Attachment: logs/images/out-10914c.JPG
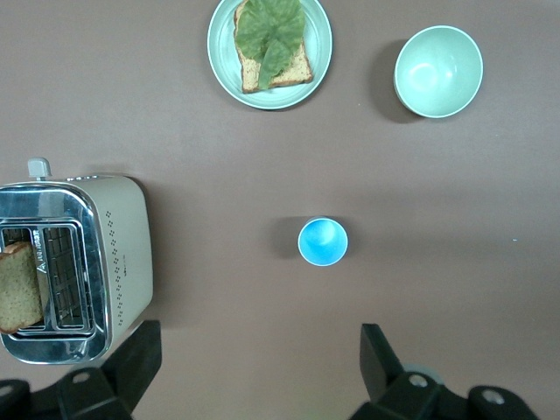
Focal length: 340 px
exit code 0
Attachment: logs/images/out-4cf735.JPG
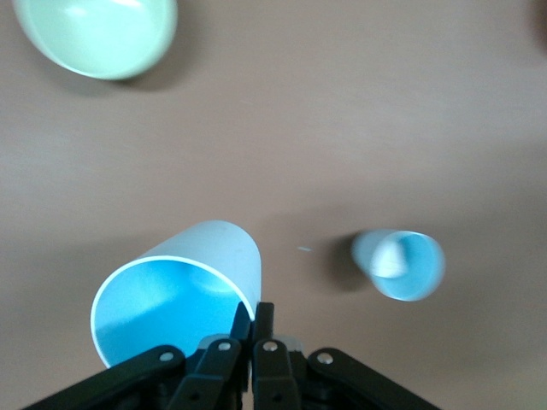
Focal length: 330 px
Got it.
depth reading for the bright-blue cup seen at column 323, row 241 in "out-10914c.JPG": 601 millimetres
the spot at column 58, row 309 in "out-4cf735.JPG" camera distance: 385 millimetres
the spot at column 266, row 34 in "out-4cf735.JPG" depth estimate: 385 millimetres
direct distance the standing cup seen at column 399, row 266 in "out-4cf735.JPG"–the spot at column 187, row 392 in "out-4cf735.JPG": 362 millimetres
